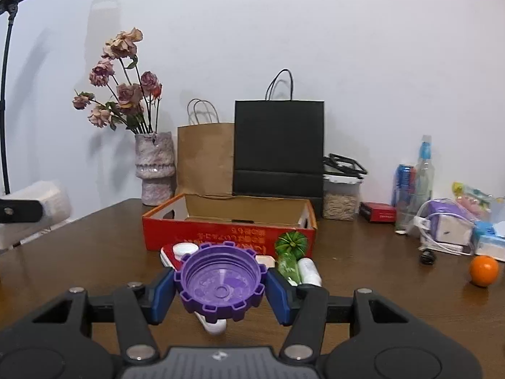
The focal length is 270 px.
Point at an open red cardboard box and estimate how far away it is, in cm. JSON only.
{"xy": [231, 227], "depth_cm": 46.5}
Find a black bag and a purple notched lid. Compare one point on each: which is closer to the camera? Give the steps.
Black bag: at (278, 148), depth ≈ 69.8 cm
Purple notched lid: at (220, 283), depth ≈ 13.7 cm
Compare the depths: 13.7 < 69.8
Closer to the camera: purple notched lid
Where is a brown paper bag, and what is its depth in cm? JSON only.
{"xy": [206, 159], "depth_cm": 81.5}
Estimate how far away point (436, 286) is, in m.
0.337
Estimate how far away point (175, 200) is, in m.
0.659
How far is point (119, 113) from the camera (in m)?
0.818
